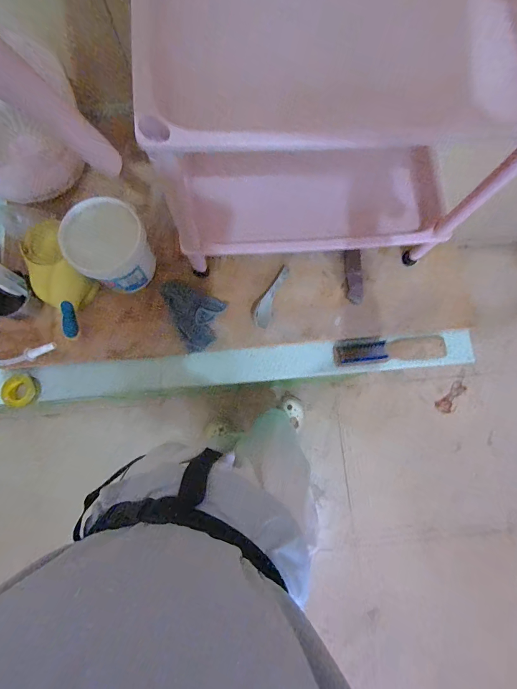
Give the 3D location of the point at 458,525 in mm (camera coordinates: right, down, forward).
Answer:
(730, 658, 1199)

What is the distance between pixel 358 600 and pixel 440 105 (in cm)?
139.3

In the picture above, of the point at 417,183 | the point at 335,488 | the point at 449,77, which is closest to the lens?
the point at 449,77

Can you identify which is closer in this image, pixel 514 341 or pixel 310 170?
pixel 310 170

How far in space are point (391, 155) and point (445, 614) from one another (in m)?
1.426

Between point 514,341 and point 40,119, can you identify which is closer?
point 40,119

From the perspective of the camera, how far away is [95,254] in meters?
0.543

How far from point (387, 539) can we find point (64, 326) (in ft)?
4.166

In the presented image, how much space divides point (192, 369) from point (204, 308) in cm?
11.1

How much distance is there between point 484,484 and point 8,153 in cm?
164.3

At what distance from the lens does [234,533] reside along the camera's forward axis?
0.353 meters

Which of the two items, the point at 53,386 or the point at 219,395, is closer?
the point at 53,386

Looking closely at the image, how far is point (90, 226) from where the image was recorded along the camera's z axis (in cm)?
52.8

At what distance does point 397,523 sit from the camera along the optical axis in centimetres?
122.5

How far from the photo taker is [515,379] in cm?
126.2

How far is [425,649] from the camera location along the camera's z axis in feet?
3.773

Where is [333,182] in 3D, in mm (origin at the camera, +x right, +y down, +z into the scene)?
(133, -287, 581)

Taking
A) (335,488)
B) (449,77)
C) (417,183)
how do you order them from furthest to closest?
(335,488)
(417,183)
(449,77)

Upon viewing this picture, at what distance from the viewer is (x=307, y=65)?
0.496 meters

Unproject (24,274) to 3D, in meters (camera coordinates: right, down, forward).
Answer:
(-0.399, -0.119, 0.561)

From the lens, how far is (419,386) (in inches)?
49.27

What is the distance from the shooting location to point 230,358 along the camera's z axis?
1.976ft

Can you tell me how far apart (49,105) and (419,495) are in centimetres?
153.6
